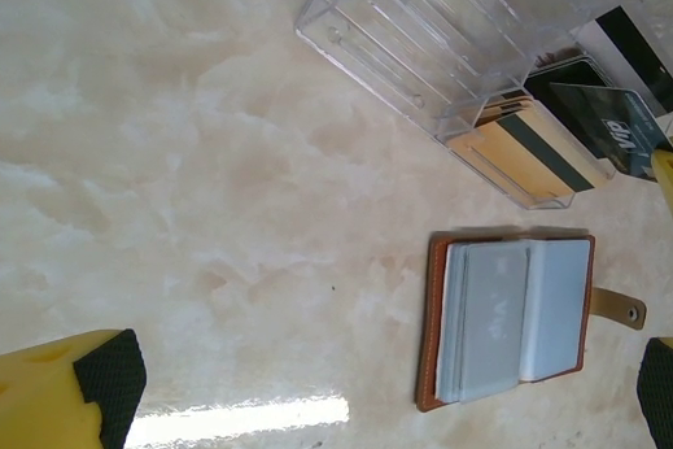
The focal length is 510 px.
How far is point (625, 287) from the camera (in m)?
0.43
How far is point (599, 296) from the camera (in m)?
0.38
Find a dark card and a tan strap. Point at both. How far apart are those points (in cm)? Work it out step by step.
Dark card: at (616, 117), depth ≈ 25.4 cm
Tan strap: at (626, 310), depth ≈ 36.3 cm
Offset in the image plane ≈ 13.8 cm
Depth offset = 36.3 - 25.4 = 10.9 cm
Straight-line distance = √(offset in the image plane² + depth offset²) = √(13.8² + 10.9²) = 17.6 cm
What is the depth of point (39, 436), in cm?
6.8
